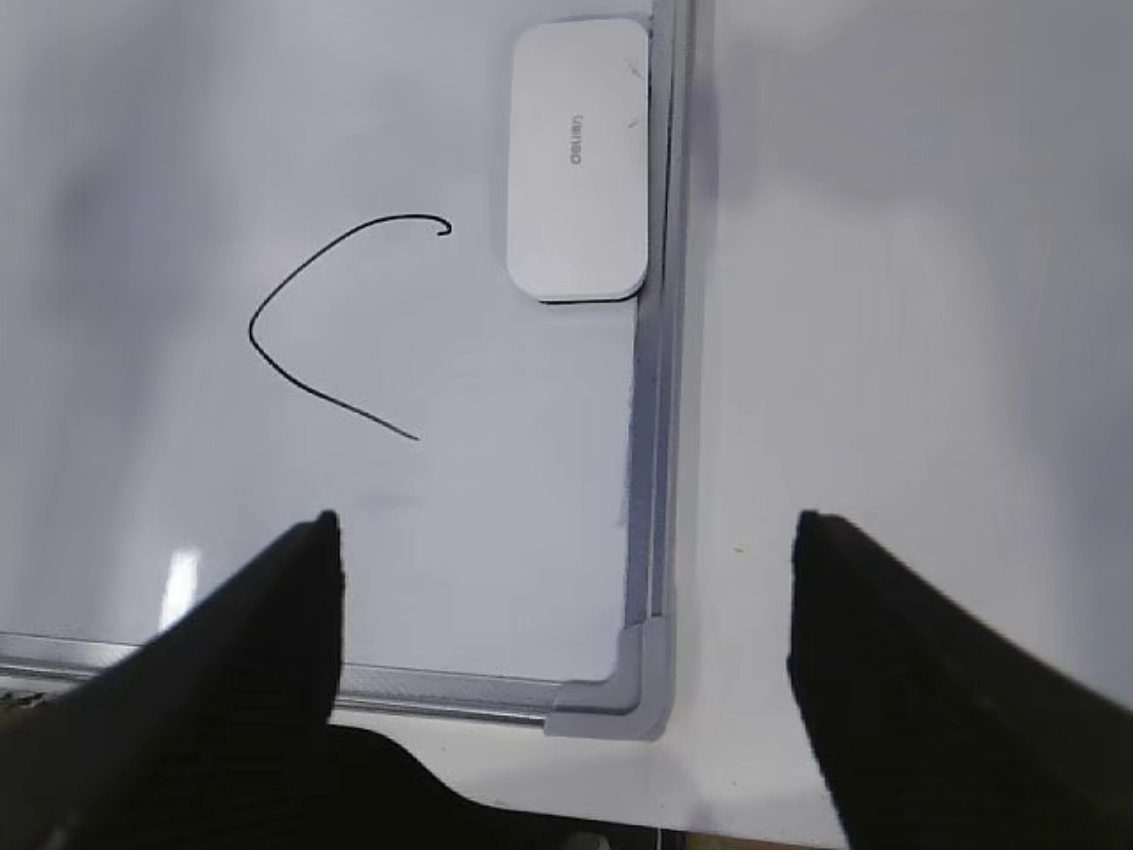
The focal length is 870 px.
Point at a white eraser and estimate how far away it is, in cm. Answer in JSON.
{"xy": [579, 71], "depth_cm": 38.4}
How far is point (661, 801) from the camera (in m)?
0.352
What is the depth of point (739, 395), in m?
0.384
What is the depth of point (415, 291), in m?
0.407
